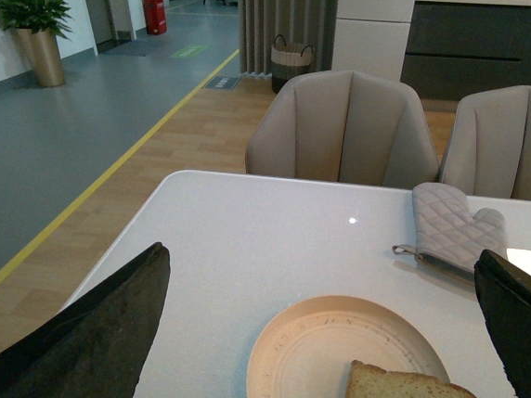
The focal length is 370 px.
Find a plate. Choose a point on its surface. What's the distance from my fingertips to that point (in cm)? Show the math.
Where the fingertips would meet: pixel (318, 258), depth ≈ 10.2 cm
Plate: pixel (315, 347), depth ≈ 46.4 cm
Forward = object depth - fingertip depth = 46.4 - 10.2 = 36.2 cm
Right of the fingertips ≈ 2.7 cm
Down from the fingertips ≈ 18.9 cm
Total distance = √(forward² + right² + down²) = √(36.2² + 2.7² + 18.9²) = 40.9 cm
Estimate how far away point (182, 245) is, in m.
0.634
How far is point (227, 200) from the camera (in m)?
0.752
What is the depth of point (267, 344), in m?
0.445
